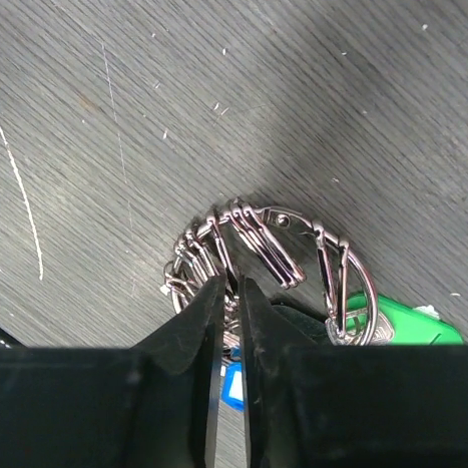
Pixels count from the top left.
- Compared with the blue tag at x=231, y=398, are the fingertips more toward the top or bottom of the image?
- top
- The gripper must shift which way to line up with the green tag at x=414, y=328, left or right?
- right
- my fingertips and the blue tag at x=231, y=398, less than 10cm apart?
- yes
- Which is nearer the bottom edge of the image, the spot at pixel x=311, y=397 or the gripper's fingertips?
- the spot at pixel x=311, y=397
